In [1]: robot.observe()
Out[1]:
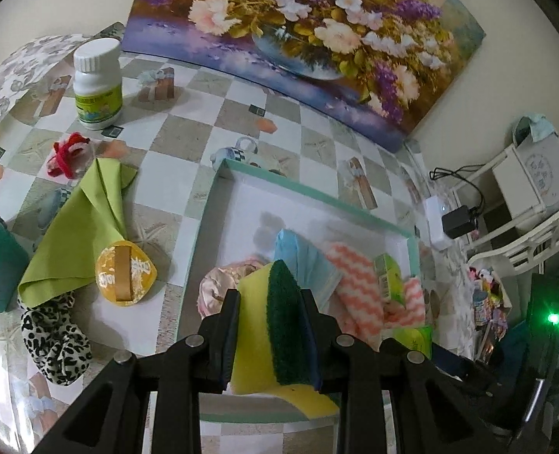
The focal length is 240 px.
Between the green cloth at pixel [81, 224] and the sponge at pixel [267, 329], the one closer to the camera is the sponge.
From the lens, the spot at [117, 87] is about 17.5 centimeters away.
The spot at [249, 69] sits 33.3 centimeters from the camera.
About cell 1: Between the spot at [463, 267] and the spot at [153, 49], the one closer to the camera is the spot at [153, 49].
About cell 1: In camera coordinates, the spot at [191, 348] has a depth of 6.9 centimeters.
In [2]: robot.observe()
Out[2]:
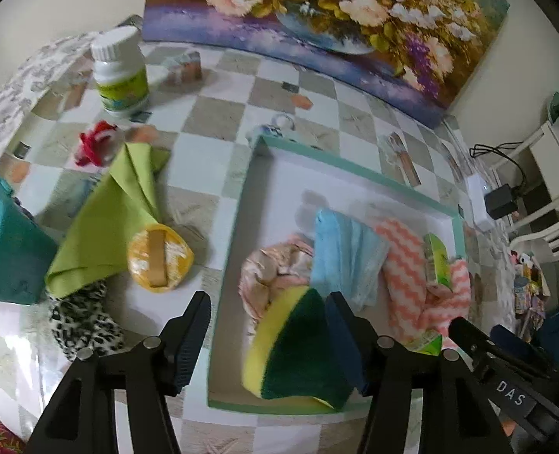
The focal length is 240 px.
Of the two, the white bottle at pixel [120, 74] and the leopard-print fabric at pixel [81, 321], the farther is the white bottle.
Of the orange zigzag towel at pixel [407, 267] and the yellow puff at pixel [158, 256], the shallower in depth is the yellow puff.
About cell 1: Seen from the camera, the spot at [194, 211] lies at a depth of 21.8 centimeters.
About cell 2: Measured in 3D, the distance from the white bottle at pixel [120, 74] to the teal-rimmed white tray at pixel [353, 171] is 26.0 centimeters.
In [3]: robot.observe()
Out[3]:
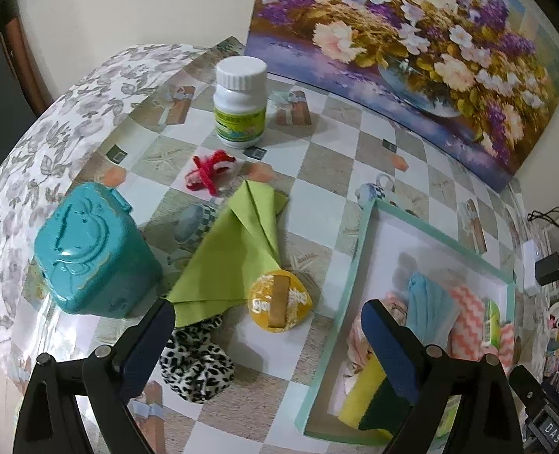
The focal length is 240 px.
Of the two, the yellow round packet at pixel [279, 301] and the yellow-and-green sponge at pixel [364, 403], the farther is the yellow round packet.
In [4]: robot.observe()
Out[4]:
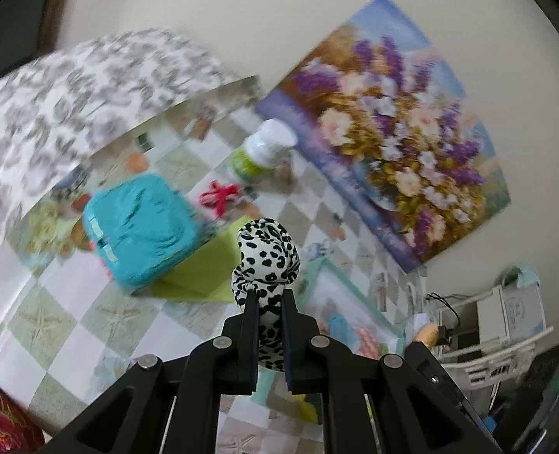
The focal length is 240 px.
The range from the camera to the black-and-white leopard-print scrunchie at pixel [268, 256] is 12.8 centimeters.
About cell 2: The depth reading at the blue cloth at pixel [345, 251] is 18.7 centimeters.
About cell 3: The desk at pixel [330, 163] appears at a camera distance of 28.0 centimeters.
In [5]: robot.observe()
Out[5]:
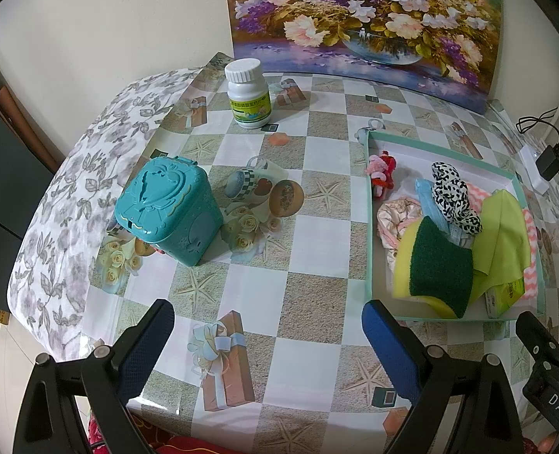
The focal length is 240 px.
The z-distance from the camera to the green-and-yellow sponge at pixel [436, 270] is 17.2 centimeters.
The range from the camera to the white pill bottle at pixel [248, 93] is 28.0 centimeters.
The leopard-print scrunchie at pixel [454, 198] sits 19.6 centimeters from the camera.
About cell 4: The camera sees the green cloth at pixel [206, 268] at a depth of 26.0 centimeters.
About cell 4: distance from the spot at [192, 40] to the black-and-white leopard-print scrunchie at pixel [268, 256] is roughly 63.5 centimeters
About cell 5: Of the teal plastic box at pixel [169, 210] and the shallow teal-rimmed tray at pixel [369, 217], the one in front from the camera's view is the teal plastic box.
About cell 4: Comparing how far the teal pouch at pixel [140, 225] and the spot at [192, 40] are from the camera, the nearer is the teal pouch at pixel [140, 225].
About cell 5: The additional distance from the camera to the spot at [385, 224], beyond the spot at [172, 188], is 3.7 centimeters.
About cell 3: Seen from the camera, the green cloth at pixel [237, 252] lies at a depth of 20.9 centimeters.
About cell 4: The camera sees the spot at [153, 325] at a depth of 19.9 centimeters.
